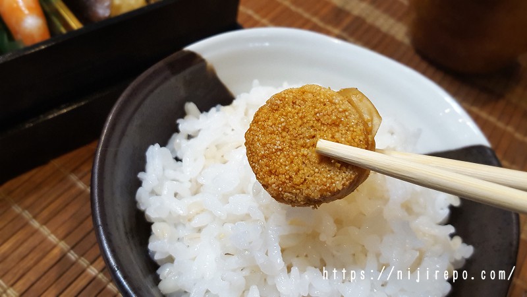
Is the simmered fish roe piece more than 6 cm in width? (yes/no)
No
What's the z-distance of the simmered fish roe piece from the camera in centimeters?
14.4 cm
